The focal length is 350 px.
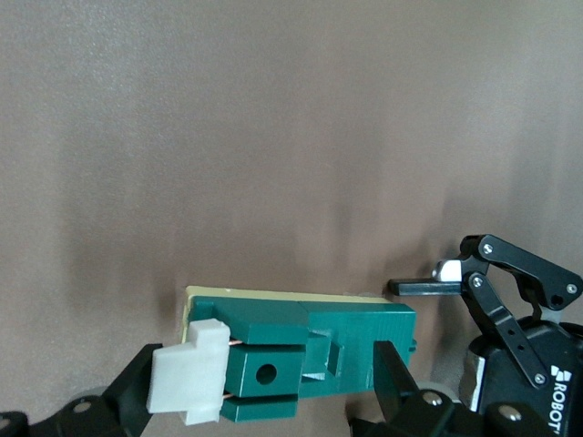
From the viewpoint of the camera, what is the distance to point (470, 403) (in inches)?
7.72

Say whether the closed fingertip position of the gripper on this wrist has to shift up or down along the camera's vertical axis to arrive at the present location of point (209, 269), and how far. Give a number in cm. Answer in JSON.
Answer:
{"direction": "up", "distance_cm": 3.5}

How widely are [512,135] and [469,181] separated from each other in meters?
0.051

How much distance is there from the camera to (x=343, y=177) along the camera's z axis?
20.1cm

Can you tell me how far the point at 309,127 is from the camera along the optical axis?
190 mm

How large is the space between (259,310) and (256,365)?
0.077 ft

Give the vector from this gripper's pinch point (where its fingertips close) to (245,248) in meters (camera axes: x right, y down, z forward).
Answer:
(-0.014, -0.045, 0.019)

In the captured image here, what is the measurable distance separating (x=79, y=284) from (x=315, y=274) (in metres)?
0.117

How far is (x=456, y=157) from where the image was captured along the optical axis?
231 mm

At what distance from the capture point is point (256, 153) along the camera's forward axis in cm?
18.1

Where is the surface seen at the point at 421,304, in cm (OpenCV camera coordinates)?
(8.4, 5.6, 23.2)

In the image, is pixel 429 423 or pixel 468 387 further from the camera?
pixel 468 387

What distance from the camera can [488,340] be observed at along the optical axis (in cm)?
20.2

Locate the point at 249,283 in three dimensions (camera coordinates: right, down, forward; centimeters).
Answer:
(-2.3, 3.3, 18.6)

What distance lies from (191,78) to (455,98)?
16.5 centimetres

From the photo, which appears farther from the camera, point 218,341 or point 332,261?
point 332,261

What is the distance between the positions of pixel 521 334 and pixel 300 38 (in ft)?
0.644

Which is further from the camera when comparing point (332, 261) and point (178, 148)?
point (332, 261)

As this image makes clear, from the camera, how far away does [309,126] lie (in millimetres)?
190

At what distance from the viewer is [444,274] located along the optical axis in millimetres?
200

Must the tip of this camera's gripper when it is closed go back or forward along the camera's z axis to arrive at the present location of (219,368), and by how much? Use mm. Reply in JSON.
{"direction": "back", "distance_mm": 32}

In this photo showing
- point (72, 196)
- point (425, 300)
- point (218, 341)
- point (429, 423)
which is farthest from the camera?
point (425, 300)

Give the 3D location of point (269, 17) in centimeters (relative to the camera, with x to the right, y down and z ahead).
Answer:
(-1.2, -10.2, 17.7)

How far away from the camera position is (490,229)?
249mm

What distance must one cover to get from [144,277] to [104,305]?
21mm

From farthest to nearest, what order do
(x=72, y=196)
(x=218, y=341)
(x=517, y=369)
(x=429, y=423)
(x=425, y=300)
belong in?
(x=425, y=300) > (x=517, y=369) > (x=72, y=196) > (x=218, y=341) > (x=429, y=423)

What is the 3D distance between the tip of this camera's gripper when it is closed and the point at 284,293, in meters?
0.033
